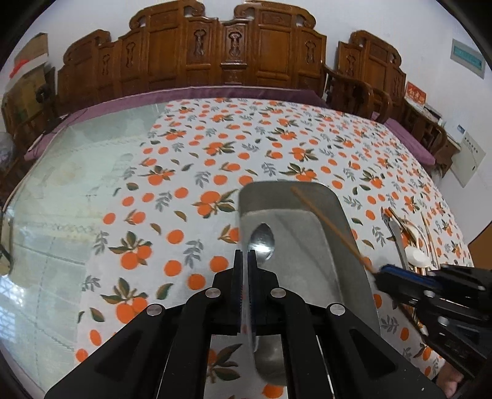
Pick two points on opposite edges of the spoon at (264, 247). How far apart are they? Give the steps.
Physical span ~ 3.6 cm
Edges: (254, 230), (270, 257)
Apparent span = sqrt((270 - 254)**2 + (257 - 230)**2) = 31 px
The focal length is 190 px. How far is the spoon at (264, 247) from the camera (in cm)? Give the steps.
Distance from the camera = focal length * physical span / apparent span = 190 * 3.6 / 31 = 22.1 cm
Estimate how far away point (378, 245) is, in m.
0.235
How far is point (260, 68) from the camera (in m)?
0.936
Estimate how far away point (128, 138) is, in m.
0.371
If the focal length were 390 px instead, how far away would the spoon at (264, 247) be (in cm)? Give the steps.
Distance from the camera = focal length * physical span / apparent span = 390 * 3.6 / 31 = 45.3 cm
